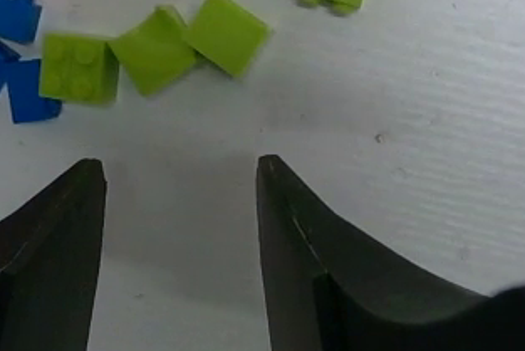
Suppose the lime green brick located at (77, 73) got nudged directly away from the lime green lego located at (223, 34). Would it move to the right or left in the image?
Left
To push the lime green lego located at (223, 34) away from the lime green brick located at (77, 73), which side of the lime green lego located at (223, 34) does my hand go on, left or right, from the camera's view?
Left
